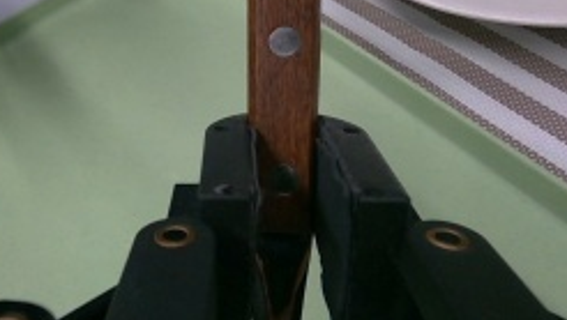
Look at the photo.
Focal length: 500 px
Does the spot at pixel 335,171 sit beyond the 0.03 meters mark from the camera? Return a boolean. true
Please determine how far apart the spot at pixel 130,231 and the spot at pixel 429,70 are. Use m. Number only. 0.158
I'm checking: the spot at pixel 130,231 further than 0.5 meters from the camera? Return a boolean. false
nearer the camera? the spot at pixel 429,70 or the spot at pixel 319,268 spot at pixel 319,268
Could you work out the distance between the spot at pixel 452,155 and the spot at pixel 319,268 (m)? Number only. 0.073
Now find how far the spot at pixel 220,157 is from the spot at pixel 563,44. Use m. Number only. 0.220
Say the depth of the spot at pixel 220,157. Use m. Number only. 0.080
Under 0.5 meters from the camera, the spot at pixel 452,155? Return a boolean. true
